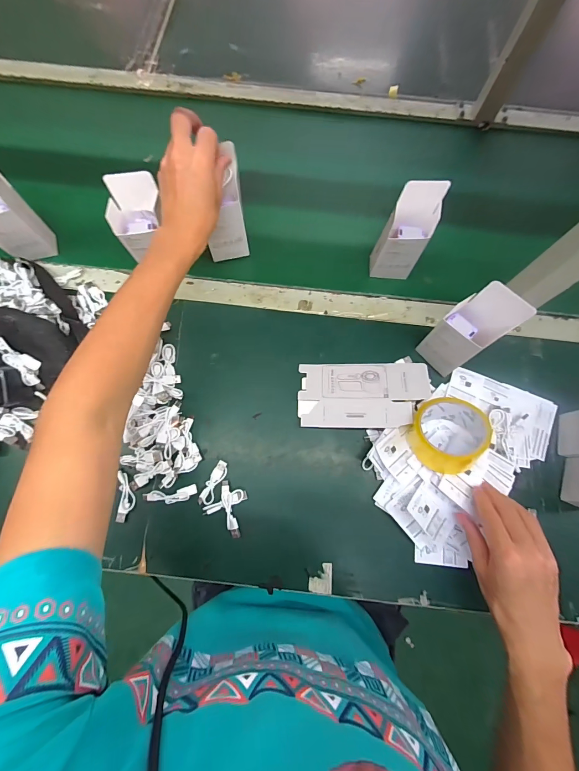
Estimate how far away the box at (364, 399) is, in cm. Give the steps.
Edge pixels: (297, 398), (431, 393)
True size ≈ 19.9 cm
Size in the image = √((431 - 297)² + (398 - 393)²) = 134 px
Focal length ≈ 330 px
Depth = focal length × true size / size in the image = 330 × 19.9 / 134 = 49.0 cm
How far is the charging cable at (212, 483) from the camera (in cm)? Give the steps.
Edge pixels: (224, 461), (202, 506)
True size ≈ 7.1 cm
Size in the image = √((224 - 202)² + (506 - 461)²) = 50 px
Depth = focal length × true size / size in the image = 330 × 7.1 / 50 = 46.9 cm
